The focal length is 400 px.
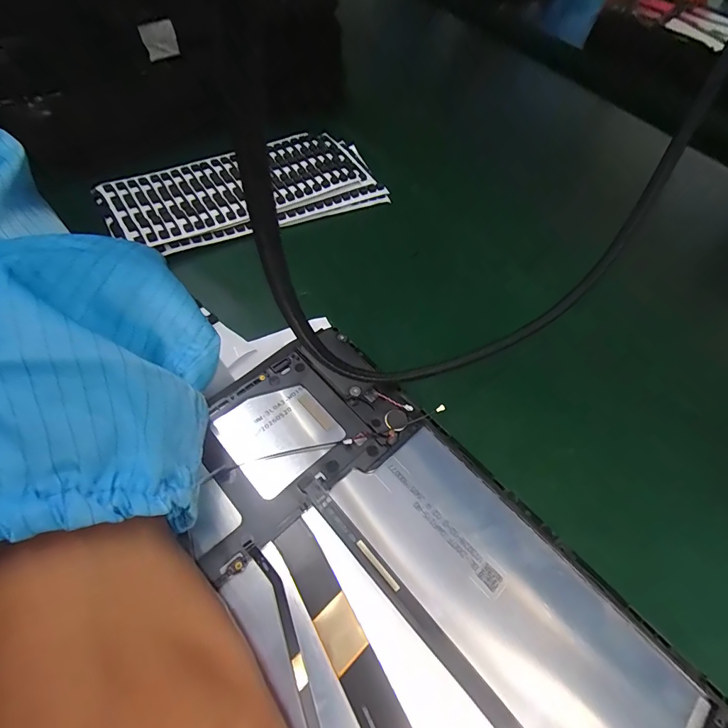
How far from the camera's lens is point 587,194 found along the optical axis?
26.78 inches

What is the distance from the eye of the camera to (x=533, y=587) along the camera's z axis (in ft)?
0.48

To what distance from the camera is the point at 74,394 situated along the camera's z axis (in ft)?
0.36

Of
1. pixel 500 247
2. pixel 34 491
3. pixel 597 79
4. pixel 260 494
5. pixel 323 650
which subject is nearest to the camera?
pixel 34 491

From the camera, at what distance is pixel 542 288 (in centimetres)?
77.1

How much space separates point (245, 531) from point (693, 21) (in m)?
0.72

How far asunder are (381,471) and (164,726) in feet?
0.32

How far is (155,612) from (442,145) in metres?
0.55

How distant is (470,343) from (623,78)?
43.7 cm

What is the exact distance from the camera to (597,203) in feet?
2.29

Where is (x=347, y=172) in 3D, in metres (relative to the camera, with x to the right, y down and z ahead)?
(-0.012, -0.135, 0.282)

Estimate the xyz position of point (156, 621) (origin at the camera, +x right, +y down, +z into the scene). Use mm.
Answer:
(-53, 65, 102)

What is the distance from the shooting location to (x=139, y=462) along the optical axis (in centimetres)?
11.7

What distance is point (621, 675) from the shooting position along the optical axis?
13.5cm

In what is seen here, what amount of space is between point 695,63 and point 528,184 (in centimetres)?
21.9

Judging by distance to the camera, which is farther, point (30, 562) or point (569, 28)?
point (569, 28)

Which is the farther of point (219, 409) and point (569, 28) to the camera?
point (569, 28)

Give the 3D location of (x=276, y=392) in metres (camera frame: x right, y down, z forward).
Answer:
(-0.039, 0.013, 0.178)

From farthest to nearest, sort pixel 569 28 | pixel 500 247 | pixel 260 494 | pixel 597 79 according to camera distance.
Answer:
pixel 569 28 > pixel 500 247 > pixel 597 79 > pixel 260 494

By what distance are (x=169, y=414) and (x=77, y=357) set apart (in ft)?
0.10

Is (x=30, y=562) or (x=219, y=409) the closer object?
(x=30, y=562)

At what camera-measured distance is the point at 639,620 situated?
142mm

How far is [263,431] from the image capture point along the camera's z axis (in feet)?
0.55
